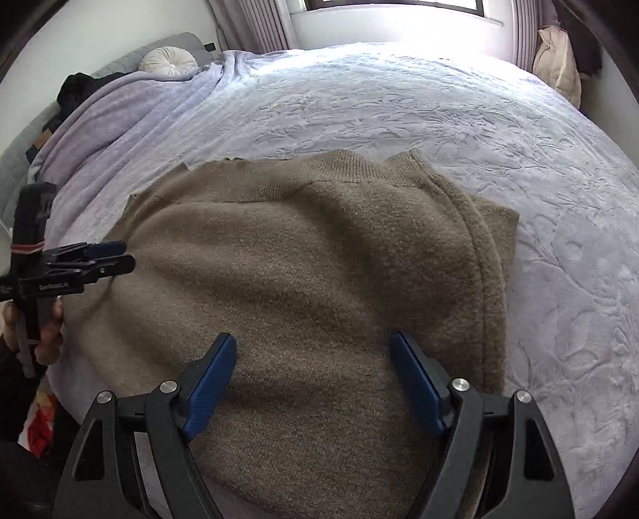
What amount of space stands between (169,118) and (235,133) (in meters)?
0.516

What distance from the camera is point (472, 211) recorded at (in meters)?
0.120

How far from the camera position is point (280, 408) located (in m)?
0.102

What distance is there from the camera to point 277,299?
0.435 feet

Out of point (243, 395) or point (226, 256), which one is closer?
point (243, 395)

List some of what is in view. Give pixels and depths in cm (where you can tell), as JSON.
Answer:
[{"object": "lavender embossed bedspread", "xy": [439, 111], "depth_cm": 26.2}, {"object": "round white cushion", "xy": [167, 60]}, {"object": "brown knit sweater", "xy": [303, 248], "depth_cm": 14.9}]

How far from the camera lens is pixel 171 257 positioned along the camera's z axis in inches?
7.02

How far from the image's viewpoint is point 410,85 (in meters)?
0.343

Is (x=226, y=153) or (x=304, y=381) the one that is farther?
(x=226, y=153)

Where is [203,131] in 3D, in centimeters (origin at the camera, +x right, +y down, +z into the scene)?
(-23.9, -30.5, 43.2)

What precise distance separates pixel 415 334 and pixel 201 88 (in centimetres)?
110.3

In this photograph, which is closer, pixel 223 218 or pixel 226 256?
pixel 226 256

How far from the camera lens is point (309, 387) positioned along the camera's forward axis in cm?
10.4

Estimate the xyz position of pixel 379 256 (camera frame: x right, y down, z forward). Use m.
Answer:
(0.035, -0.008, 0.125)

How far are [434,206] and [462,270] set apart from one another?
0.052m

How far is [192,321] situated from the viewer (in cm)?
13.8

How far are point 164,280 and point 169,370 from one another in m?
0.075

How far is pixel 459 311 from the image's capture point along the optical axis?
94 mm
